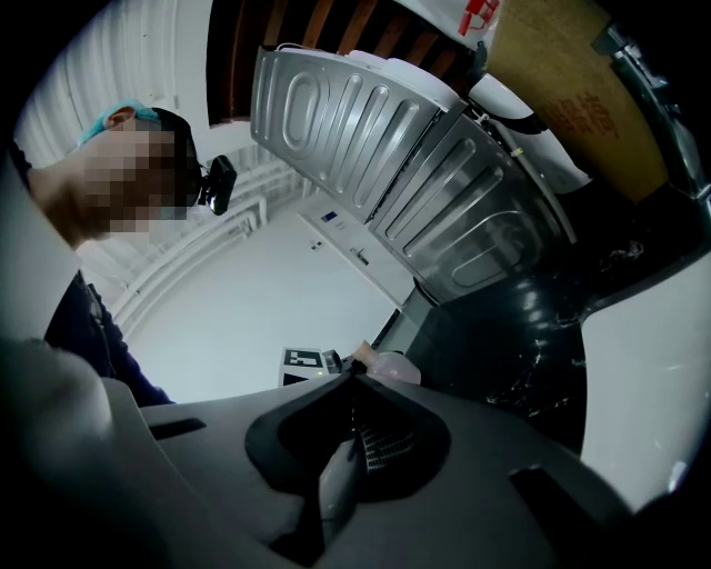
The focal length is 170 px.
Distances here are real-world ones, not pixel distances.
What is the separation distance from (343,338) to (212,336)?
4.883ft

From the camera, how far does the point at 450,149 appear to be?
1.034ft

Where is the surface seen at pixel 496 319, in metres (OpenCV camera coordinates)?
(0.200, 0.045, 0.195)

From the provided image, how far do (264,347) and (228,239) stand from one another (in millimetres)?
1385

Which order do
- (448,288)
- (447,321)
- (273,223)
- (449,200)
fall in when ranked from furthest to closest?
1. (273,223)
2. (448,288)
3. (449,200)
4. (447,321)

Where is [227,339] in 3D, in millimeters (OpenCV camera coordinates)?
(-1374, 555, 1490)

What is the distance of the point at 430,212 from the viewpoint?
18.36 inches

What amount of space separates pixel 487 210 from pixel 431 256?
0.793ft

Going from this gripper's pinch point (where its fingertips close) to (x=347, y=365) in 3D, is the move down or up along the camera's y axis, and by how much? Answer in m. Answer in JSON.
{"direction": "down", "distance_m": 0.079}

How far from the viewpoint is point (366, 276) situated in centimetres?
235.9

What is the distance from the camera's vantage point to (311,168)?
0.601 meters

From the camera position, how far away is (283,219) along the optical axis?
2194 mm

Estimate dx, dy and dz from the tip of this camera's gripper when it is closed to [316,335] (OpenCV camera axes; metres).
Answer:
(-0.448, 0.492, 1.747)

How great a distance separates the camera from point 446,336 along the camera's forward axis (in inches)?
10.26

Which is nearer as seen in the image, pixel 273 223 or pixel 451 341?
pixel 451 341

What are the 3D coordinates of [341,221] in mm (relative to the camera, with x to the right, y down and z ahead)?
(-223, -1048, 2544)

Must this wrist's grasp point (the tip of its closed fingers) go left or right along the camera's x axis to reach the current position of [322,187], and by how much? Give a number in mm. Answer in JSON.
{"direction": "left", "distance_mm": 133}

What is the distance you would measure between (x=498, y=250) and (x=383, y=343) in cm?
191.4

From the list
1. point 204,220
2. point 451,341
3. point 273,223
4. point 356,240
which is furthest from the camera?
point 356,240

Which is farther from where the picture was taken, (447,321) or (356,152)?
(356,152)

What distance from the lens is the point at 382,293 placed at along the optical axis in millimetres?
2356

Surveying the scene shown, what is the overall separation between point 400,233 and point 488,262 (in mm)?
314

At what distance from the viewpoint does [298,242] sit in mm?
2159

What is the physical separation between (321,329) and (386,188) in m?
1.694

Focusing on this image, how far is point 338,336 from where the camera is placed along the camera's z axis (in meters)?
1.939

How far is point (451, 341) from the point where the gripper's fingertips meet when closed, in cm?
21.0

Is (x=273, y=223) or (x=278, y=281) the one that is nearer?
(x=278, y=281)
